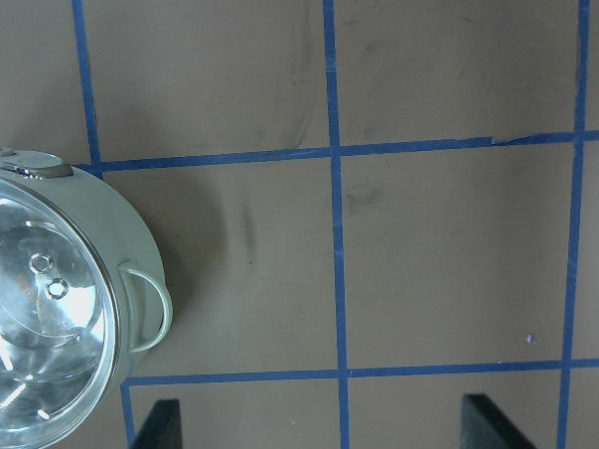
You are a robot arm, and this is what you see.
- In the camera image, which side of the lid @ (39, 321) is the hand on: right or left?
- right
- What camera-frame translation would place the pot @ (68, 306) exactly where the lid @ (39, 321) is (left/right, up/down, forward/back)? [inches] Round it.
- left by 1 in / down by 1 in / back by 0 in
